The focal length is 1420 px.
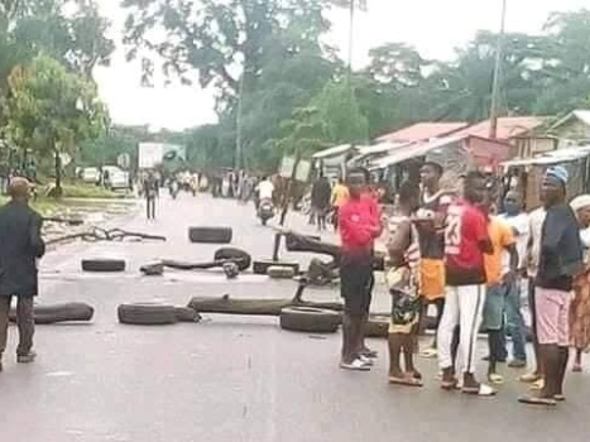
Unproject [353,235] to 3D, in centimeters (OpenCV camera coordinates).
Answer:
(49, 12, 1198)

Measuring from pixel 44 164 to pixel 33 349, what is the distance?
5359cm

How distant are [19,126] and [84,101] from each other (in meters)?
3.00

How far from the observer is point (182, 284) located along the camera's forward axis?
21516mm

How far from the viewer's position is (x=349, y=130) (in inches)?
2811

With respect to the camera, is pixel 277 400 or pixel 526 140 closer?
pixel 277 400

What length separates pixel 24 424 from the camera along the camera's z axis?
30.4 feet

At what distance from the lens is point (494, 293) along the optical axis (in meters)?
12.0

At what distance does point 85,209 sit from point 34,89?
25.4 ft

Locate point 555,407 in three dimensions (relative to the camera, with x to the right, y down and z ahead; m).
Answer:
(1.96, 1.41, 10.71)

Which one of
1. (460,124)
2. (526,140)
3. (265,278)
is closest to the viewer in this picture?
(265,278)

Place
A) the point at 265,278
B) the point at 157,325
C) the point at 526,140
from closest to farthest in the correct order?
the point at 157,325
the point at 265,278
the point at 526,140

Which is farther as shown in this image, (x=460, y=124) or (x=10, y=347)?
(x=460, y=124)

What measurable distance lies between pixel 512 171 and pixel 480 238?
27.7 metres

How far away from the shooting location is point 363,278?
1208cm

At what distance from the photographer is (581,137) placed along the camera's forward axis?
44211 mm

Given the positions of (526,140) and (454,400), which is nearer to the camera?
(454,400)

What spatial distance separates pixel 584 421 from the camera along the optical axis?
10207 mm

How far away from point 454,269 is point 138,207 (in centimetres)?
5069

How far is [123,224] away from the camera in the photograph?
43733 millimetres

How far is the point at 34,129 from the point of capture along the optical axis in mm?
60960

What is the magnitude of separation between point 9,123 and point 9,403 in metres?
53.0

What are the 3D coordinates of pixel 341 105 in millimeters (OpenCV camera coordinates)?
(2345, -5801, 71150)
